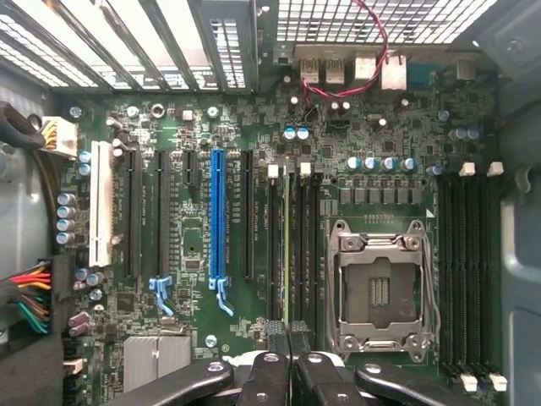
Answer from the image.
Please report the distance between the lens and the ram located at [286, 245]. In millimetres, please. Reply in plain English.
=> From where the picture was taken, the ram located at [286, 245] is about 238 mm away.
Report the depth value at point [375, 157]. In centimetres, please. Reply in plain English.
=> Measured from the camera, point [375, 157] is 24.6 cm away.
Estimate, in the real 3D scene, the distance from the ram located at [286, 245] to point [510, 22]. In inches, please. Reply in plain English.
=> The actual distance between the ram located at [286, 245] and point [510, 22] is close to 7.2 in.
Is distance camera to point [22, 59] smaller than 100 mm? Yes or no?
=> no
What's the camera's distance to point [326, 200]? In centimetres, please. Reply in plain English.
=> Looking through the camera, point [326, 200] is about 24.4 cm away.
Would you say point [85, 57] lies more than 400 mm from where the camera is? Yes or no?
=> no
